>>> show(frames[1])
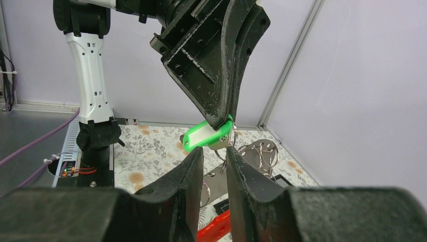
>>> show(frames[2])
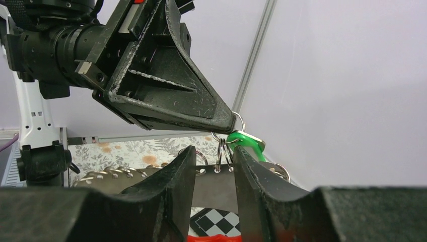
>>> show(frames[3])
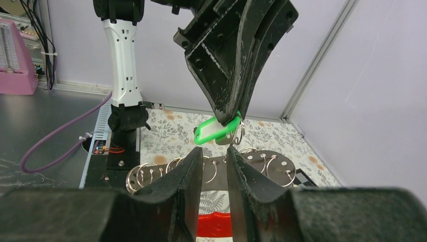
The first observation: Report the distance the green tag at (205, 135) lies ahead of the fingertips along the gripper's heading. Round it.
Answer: Something like 2 cm.
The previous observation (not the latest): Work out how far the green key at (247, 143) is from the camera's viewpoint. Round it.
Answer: Around 14 cm.
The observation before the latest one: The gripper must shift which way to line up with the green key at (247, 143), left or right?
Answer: Right.
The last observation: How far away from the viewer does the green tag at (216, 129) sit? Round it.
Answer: The camera is 17 cm from the green tag at (216, 129).
